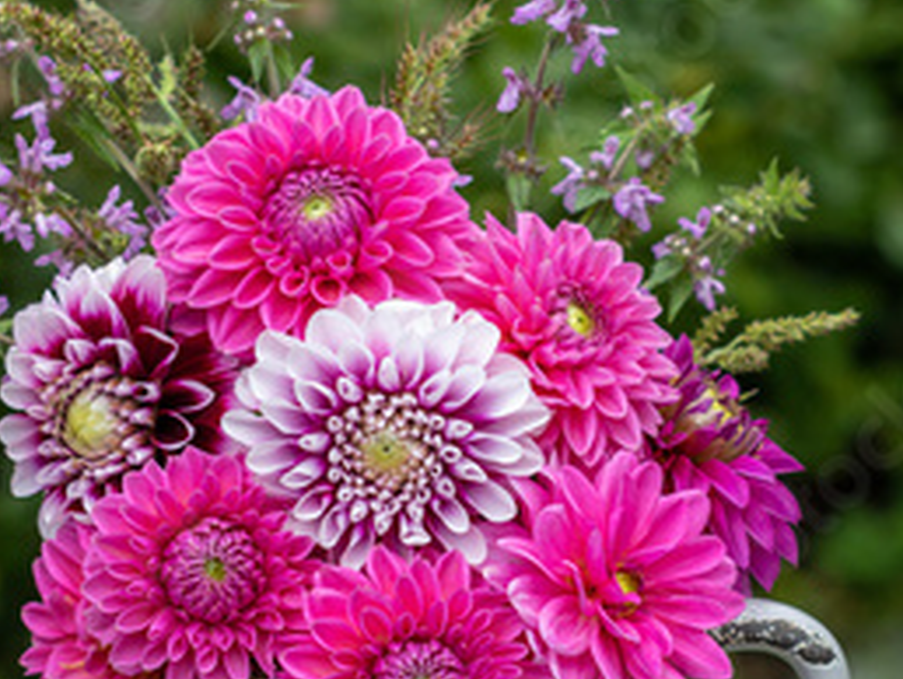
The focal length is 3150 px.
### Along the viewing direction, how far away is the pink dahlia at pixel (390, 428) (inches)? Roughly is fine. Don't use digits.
thirty-nine inches

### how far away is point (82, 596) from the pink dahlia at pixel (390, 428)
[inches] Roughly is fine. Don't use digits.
five inches

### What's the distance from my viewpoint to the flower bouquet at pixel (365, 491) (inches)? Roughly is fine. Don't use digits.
thirty-nine inches

